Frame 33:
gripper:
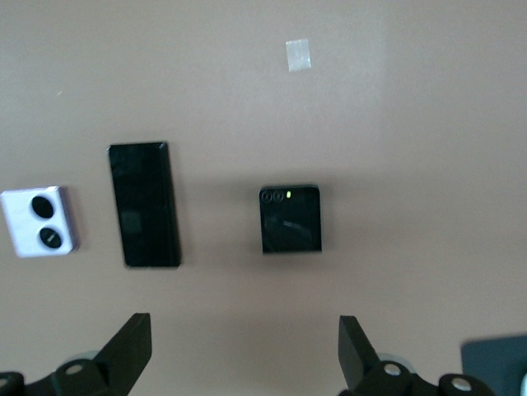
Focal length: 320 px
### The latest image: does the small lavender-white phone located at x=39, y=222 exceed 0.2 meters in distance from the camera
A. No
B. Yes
B

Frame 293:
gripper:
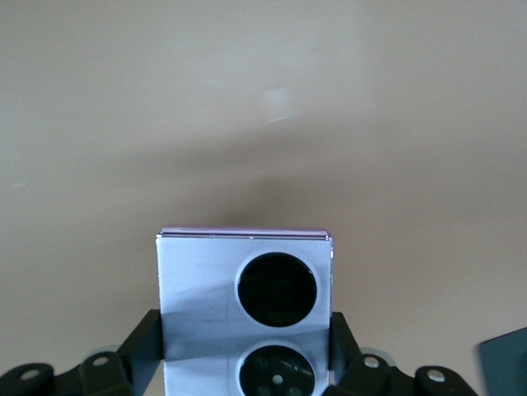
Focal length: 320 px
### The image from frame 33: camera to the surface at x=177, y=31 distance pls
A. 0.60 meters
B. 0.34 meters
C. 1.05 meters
B

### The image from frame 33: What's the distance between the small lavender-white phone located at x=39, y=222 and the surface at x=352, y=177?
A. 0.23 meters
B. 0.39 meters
B

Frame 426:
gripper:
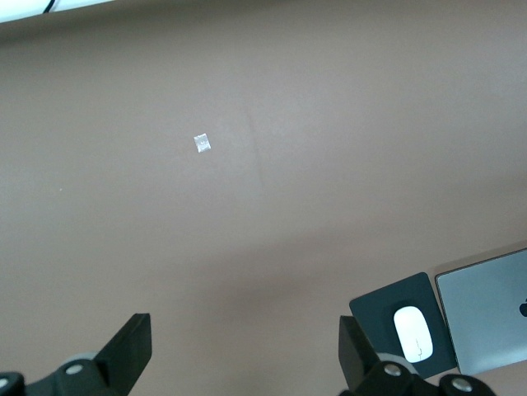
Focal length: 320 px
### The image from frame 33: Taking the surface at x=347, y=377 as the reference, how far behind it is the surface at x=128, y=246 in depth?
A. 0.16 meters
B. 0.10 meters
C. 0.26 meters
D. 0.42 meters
C

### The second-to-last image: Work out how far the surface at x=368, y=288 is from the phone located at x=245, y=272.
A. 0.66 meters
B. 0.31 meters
B

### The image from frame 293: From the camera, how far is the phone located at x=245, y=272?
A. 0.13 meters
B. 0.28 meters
A

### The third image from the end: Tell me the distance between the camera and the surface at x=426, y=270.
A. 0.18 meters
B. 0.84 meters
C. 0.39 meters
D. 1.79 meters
C

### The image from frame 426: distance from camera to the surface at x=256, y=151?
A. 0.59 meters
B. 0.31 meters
A

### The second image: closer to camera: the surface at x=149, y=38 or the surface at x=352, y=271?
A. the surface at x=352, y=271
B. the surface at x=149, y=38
B

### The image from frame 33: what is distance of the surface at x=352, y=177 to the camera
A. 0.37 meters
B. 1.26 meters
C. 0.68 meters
A

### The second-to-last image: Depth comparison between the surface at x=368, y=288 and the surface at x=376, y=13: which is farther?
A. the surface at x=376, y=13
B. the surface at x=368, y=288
B

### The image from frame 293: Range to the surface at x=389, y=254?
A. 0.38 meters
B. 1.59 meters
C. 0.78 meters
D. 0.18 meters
A

